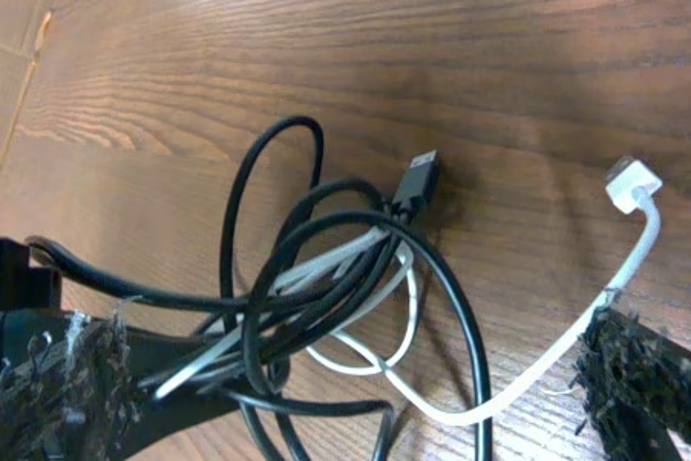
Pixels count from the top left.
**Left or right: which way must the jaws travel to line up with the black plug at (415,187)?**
right

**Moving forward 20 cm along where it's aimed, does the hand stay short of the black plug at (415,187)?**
no

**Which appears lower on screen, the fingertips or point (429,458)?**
point (429,458)

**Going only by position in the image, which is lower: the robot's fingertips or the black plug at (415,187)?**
the robot's fingertips

